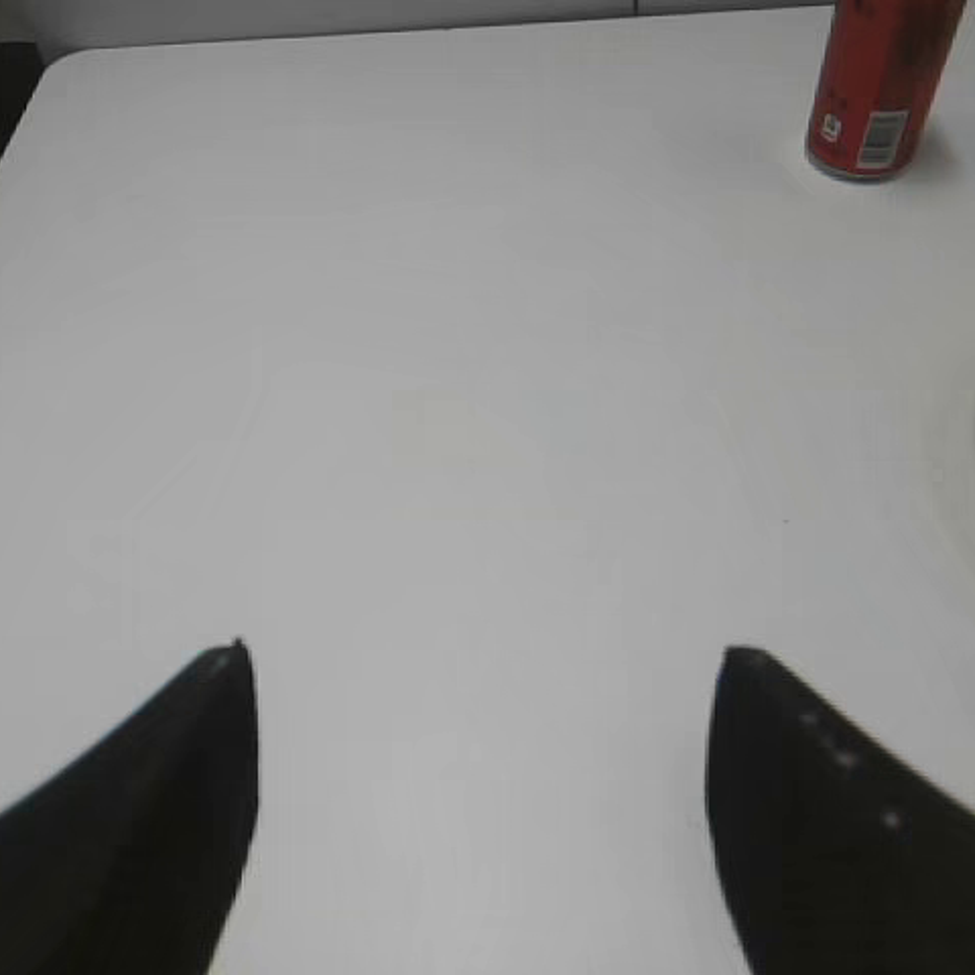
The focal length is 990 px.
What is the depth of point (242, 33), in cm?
66.4
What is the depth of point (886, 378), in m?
0.45
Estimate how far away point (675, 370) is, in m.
0.46
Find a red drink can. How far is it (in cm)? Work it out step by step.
Location: (878, 86)
Opposite edges: (822, 71), (933, 97)
Size in the image = sqrt((933 - 822)^2 + (97 - 71)^2) = 114 px
Real size: about 5.5 cm
Depth = focal length * real size / size in the image = 990 * 5.5 / 114 = 47.8 cm
